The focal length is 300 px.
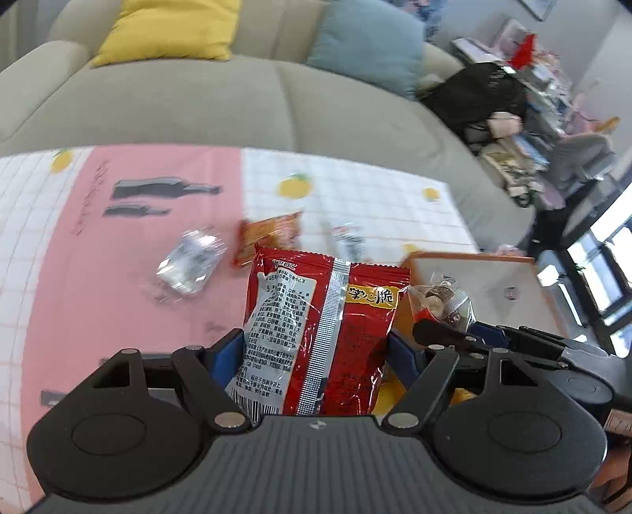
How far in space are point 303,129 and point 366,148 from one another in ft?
0.505

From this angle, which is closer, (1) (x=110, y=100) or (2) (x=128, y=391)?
(2) (x=128, y=391)

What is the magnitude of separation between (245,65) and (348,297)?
888 millimetres

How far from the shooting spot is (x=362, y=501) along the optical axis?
1.49 inches

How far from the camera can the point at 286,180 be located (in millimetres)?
485

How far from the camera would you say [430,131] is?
0.841 meters

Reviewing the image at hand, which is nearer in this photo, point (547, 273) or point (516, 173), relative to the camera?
point (516, 173)

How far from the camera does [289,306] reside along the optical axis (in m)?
0.131

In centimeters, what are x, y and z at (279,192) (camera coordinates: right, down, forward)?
(-6.0, -11.6, 46.2)

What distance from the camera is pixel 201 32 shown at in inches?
24.60

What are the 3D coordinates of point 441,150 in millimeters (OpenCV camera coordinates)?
(376, -343, 783)

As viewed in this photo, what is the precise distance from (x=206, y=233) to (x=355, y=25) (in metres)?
0.988

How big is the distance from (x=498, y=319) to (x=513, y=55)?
1650 mm

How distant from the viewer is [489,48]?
3.363ft

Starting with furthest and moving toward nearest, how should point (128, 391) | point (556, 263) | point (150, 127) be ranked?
point (556, 263)
point (150, 127)
point (128, 391)

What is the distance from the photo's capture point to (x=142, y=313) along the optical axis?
0.926ft

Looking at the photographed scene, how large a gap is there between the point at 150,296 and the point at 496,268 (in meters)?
0.481

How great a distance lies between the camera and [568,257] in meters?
1.595

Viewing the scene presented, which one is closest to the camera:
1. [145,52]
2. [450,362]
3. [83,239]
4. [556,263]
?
[450,362]

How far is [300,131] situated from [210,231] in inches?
14.76

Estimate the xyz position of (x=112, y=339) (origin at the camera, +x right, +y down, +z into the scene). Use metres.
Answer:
(-0.219, 0.081, 0.253)

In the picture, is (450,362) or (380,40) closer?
(450,362)

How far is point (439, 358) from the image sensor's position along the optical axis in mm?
89
